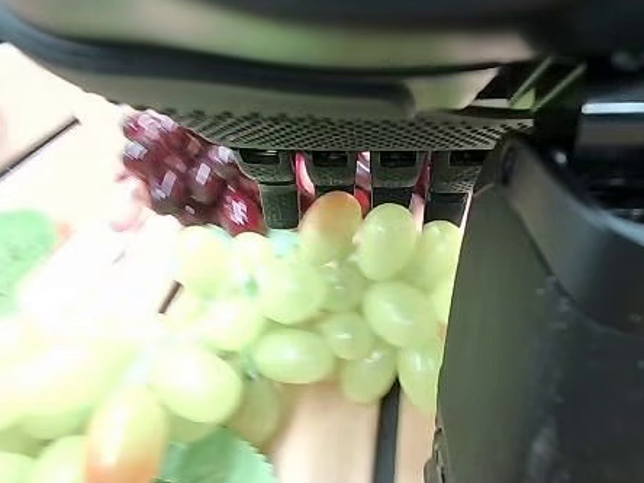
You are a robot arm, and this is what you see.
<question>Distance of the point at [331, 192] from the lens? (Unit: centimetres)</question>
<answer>13.5</answer>
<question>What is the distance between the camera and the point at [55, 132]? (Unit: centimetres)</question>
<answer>36.0</answer>
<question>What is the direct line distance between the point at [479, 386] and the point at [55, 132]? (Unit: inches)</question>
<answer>15.2</answer>
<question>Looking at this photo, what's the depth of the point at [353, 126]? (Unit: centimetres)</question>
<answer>8.8</answer>
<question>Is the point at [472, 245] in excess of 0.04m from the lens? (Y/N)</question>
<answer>Y</answer>
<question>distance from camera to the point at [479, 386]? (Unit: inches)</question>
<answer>2.6</answer>
